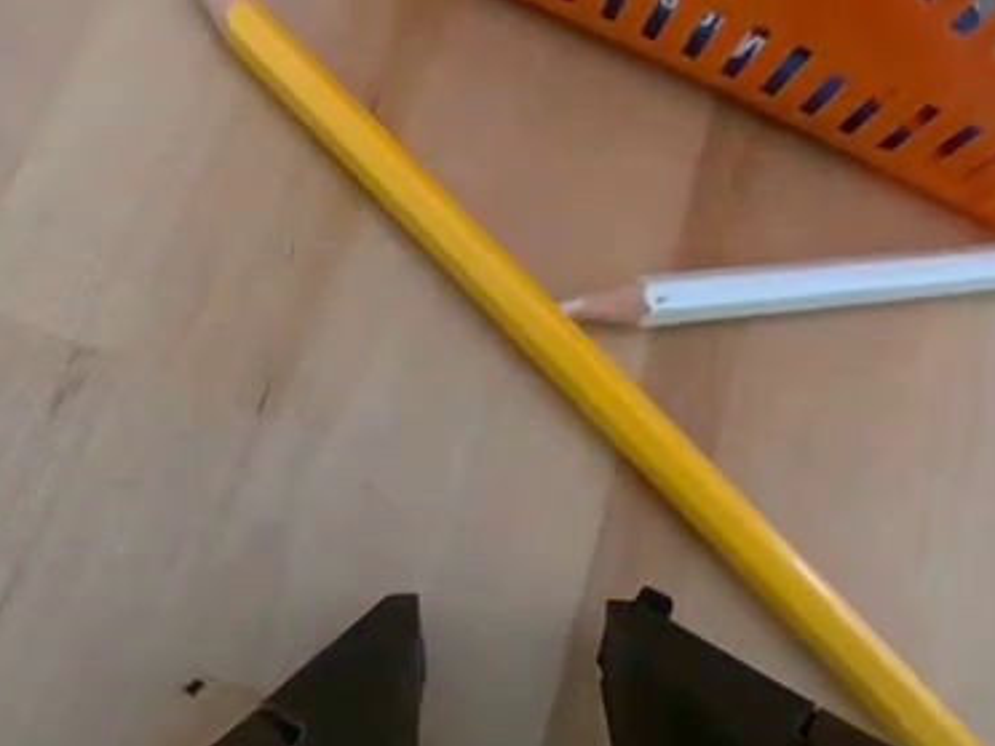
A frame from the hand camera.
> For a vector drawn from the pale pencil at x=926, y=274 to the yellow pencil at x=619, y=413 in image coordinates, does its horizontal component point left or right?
Left
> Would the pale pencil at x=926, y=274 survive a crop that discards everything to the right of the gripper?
No
